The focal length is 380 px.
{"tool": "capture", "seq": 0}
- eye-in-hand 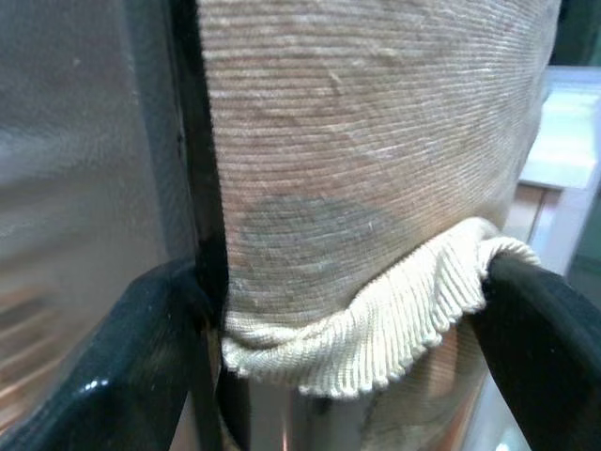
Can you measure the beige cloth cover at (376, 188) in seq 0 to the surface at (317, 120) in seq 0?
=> 0.7 inches
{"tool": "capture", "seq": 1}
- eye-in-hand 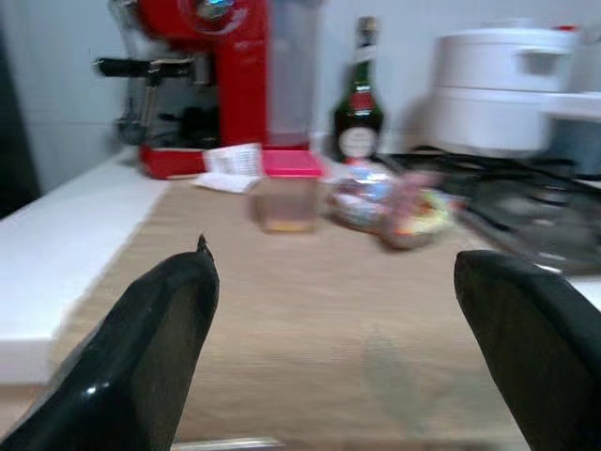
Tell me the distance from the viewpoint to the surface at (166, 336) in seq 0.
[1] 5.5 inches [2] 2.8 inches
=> [2] 2.8 inches
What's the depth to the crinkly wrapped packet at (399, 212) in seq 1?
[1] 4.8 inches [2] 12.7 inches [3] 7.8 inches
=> [2] 12.7 inches
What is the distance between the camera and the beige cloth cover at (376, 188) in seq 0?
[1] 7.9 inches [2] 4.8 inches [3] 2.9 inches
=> [3] 2.9 inches
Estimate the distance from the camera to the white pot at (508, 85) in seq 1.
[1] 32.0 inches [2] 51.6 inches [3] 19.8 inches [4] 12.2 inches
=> [3] 19.8 inches
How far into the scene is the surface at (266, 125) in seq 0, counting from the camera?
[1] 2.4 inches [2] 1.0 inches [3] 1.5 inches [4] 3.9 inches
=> [1] 2.4 inches
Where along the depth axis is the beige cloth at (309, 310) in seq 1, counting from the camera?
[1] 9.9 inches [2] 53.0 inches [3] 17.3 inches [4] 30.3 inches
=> [1] 9.9 inches
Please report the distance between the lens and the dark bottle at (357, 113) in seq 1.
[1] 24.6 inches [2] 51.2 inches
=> [1] 24.6 inches
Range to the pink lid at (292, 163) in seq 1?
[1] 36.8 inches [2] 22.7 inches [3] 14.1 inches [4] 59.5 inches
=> [3] 14.1 inches
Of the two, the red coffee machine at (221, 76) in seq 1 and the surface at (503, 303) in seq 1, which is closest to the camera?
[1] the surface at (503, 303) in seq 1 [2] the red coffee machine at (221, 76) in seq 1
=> [1] the surface at (503, 303) in seq 1
